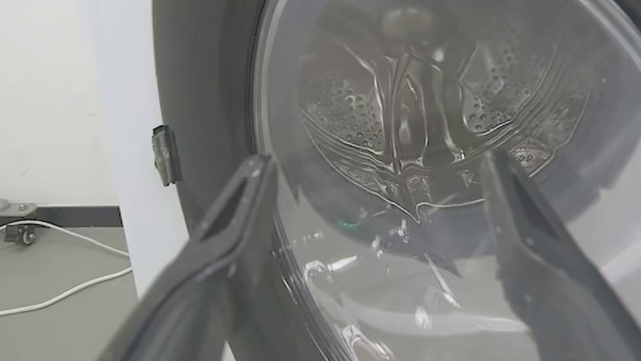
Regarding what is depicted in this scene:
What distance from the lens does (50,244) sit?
3.879 feet

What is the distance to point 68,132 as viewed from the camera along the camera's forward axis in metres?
1.12

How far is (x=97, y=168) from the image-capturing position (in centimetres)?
115.2

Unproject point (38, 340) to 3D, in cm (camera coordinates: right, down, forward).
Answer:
(-46.0, 26.0, 93.4)

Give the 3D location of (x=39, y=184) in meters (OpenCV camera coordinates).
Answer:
(-0.593, 0.005, 1.186)

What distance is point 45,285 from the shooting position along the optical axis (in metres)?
1.07

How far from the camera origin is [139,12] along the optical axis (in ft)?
1.35

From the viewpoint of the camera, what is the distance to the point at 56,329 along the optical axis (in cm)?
95.3

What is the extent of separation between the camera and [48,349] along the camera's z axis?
914 mm

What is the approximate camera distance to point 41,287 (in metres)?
1.06

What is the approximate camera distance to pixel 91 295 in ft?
3.37
